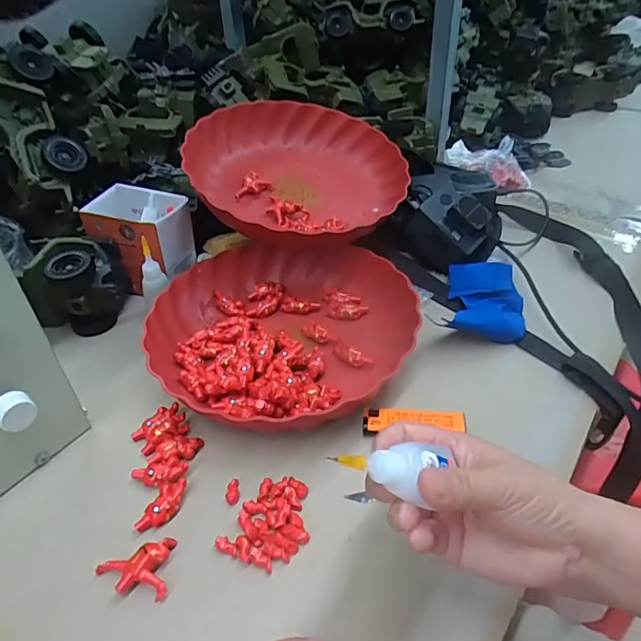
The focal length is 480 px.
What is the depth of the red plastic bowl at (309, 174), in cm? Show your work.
Opposite edges: (180, 152), (408, 194)
True size ~ 26.6 cm
Size in pixels = sqrt((408 - 180)**2 + (194 - 152)**2) = 232 px
Distance = focal length * true size / size in pixels = 480 * 26.6 / 232 = 55.0 cm
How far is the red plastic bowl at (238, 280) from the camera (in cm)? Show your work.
Opposite edges: (143, 336), (418, 336)
True size ~ 26.3 cm
Size in pixels = 418 - 143 = 275 px
Distance = focal length * true size / size in pixels = 480 * 26.3 / 275 = 45.9 cm
